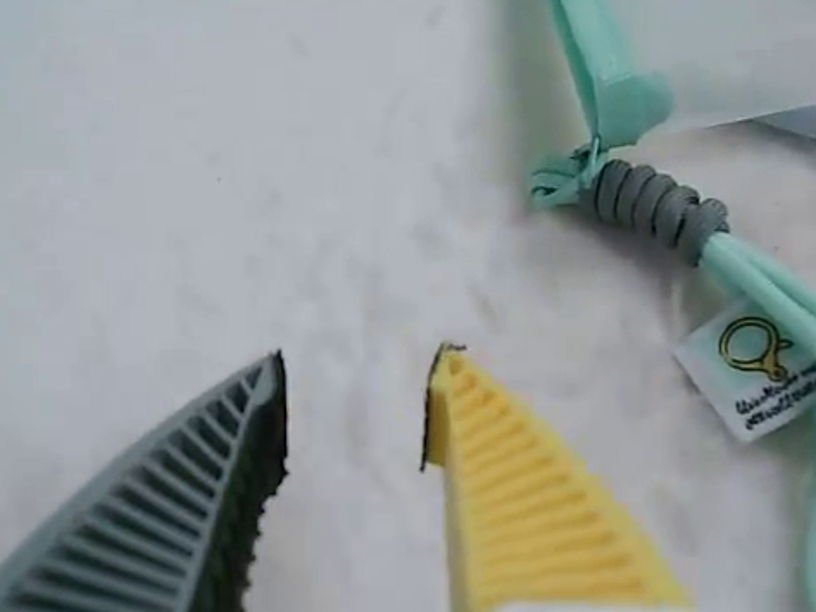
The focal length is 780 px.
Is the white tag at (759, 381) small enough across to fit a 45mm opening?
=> yes
